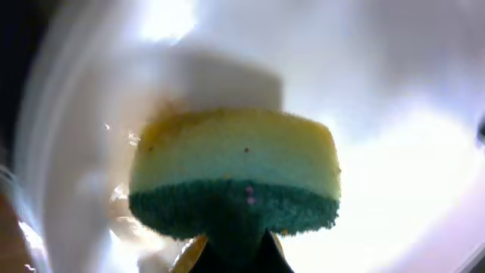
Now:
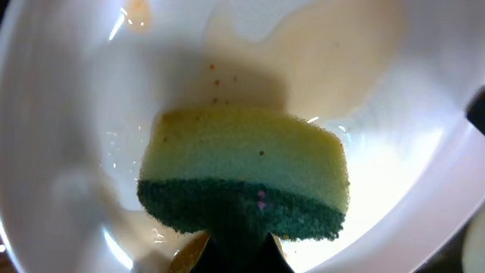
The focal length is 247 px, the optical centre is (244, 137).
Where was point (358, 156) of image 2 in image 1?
[358, 189]
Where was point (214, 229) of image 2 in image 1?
on the gripper
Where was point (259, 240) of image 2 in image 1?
on the gripper
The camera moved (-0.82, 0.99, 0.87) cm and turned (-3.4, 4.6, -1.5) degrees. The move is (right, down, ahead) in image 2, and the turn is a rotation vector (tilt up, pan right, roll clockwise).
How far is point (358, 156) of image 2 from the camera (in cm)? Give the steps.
In image 1: (358, 189)
Lens distortion: small
Without the rotation = (358, 189) rotated by (3.4, -4.6, 1.5) degrees = (333, 175)
Shift in x = 333 - 358 = -25 px
Pixels from centre = 333 - 244 = 89 px
Depth = (focal length × move right - pixels from centre × move ahead) / shift = (247 × (-0.82) - 89 × 0.87) / (-25) = (-202.54 - 77.43) / (-25) = -279.97 / (-25) = 11.2 cm
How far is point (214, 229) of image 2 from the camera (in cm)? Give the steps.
In image 1: it moves with the camera, so can't triangulate
Estimated depth ≈ 6.7 cm
